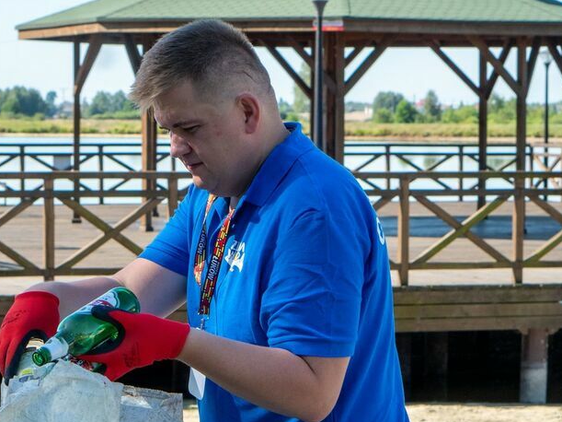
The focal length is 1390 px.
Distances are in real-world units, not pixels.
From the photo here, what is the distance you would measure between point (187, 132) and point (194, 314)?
0.48 metres

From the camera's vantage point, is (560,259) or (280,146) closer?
(280,146)

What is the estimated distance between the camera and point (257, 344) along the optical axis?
8.07 ft

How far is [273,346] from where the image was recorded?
2322 mm

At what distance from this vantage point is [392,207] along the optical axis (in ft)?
73.9

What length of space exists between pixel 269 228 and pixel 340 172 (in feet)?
0.58

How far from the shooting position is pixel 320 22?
1488 cm

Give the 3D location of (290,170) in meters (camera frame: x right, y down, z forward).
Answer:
(0.02, -0.07, 2.47)

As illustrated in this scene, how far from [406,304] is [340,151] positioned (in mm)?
4893

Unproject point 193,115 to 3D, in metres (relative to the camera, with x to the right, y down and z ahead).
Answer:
(-0.15, -0.17, 2.44)

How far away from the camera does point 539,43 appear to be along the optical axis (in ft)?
61.0

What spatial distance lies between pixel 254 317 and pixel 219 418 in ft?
0.78

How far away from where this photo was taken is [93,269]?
1243 cm

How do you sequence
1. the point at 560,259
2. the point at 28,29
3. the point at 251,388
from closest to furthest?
1. the point at 251,388
2. the point at 560,259
3. the point at 28,29

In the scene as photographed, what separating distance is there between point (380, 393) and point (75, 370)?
1.90 feet

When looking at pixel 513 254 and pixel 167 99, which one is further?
pixel 513 254

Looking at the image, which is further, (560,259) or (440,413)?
(560,259)

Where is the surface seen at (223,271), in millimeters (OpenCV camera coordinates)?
(-108, 112, 2584)

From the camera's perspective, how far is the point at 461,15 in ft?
56.1

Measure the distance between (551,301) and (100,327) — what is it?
11117 mm

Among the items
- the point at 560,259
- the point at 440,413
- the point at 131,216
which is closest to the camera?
the point at 440,413

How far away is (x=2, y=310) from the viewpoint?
11.5m

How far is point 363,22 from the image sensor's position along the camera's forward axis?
645 inches
